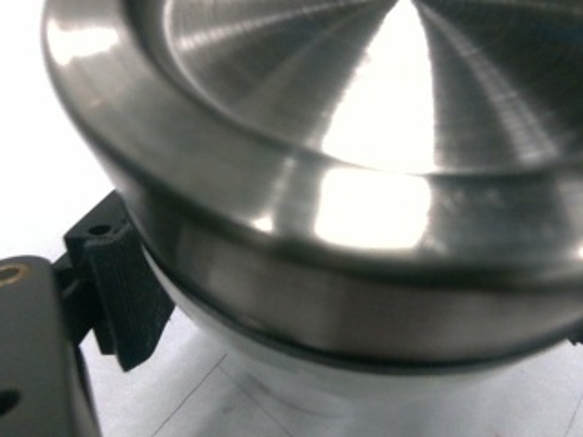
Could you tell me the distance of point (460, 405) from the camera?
0.113 m

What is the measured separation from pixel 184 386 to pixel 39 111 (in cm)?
13.3

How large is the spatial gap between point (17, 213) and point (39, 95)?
60 mm

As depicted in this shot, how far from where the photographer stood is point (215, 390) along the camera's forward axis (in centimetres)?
11.9

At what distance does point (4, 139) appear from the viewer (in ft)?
0.555

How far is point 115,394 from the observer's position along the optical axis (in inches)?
4.75

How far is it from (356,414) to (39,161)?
0.495 feet

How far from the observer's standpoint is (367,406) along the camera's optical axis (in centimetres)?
11.5

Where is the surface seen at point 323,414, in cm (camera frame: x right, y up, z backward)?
(0.9, -5.7, -11.5)

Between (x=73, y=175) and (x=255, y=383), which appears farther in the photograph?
(x=73, y=175)

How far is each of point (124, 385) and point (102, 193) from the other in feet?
0.233

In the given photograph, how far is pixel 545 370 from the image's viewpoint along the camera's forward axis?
11.6 centimetres

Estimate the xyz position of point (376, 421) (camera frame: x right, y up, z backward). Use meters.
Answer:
(0.025, -0.059, -0.113)

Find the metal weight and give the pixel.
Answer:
(376,182)

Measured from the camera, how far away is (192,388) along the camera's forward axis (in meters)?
0.120

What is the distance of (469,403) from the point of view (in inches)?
4.46
